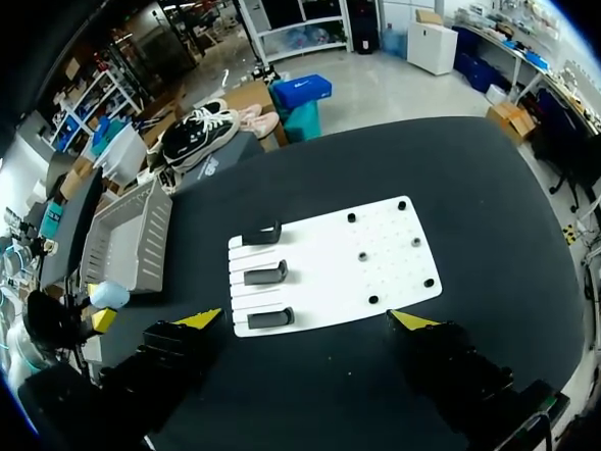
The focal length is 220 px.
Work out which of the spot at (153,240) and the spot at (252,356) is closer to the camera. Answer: The spot at (252,356).
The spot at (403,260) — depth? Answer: ~0.267 metres.
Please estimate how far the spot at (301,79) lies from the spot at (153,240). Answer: ~1.320 metres.
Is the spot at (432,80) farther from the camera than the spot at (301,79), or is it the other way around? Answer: The spot at (432,80).
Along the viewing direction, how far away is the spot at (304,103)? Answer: ~1.182 metres.
